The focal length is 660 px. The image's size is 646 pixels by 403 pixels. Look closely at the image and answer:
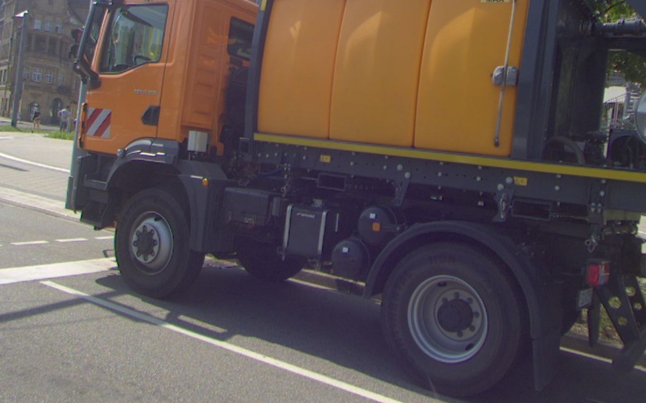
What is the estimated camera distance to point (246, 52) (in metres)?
5.69

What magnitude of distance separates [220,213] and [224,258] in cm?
100

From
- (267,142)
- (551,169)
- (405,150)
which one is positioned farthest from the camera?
(267,142)

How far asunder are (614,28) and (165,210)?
438cm

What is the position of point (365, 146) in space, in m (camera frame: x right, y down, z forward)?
(0.32, -0.41, 5.11)

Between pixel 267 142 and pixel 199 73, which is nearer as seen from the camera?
pixel 267 142

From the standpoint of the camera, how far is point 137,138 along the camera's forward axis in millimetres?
6508

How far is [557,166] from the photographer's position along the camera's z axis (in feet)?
14.5

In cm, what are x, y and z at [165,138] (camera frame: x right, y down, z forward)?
(-151, -57, 626)

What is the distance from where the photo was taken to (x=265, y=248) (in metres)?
6.82

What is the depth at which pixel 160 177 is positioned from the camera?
6.98 meters

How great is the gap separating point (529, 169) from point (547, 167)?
0.12m

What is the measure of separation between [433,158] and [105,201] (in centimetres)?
352

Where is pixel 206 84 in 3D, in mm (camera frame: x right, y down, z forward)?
(-1150, -1116, 6435)

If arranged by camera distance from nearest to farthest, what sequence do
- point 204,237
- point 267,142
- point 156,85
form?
point 267,142, point 204,237, point 156,85

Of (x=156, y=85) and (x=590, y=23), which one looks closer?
(x=590, y=23)

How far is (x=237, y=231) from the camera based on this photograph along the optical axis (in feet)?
21.3

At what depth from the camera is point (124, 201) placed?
7258mm

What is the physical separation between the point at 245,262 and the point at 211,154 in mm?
1933

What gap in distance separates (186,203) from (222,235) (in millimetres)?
513

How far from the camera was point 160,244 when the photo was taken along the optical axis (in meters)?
6.26

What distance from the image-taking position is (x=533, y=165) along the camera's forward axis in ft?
14.6

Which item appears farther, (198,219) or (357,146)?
(198,219)
